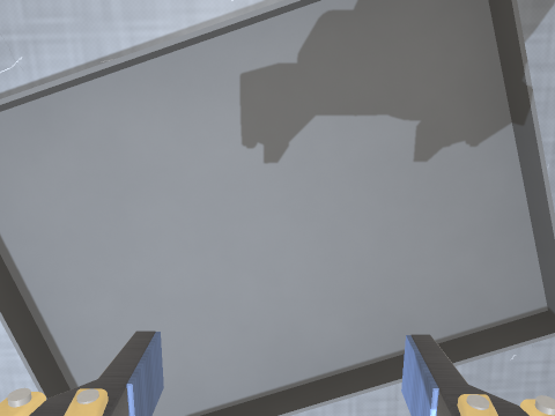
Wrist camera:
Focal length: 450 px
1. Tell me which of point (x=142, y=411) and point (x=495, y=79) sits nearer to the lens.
Point (x=142, y=411)
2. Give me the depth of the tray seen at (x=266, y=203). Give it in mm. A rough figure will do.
268 mm
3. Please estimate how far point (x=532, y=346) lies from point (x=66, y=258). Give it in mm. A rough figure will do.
305 mm
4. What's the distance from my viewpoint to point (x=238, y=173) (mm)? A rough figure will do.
263 mm
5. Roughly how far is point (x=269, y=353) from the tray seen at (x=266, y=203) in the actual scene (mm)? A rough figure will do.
100 mm
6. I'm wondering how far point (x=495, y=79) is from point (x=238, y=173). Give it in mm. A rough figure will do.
155 mm
